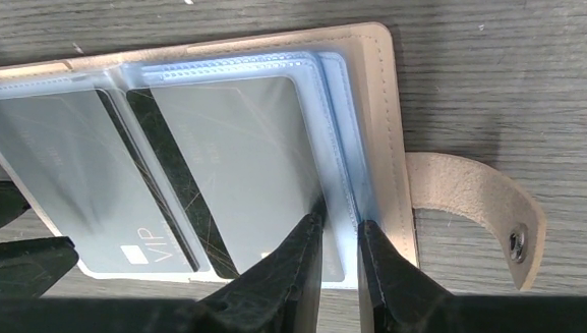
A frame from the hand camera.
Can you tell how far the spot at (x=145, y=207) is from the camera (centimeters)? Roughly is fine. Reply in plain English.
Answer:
Depth: 17 centimetres.
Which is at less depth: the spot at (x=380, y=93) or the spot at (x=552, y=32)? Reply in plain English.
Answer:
That would be the spot at (x=552, y=32).
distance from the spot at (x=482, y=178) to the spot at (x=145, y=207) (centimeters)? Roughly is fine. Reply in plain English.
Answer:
They're about 12 centimetres apart.
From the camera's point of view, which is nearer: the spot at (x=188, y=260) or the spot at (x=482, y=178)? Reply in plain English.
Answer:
The spot at (x=482, y=178) is the nearer one.
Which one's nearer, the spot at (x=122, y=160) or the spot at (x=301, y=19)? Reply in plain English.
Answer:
the spot at (x=301, y=19)
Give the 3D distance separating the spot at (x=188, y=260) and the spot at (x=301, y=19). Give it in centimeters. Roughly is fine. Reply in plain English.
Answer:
Roughly 11 centimetres in a straight line.
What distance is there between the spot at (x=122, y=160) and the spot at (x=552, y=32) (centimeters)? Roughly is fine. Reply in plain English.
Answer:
~14 centimetres
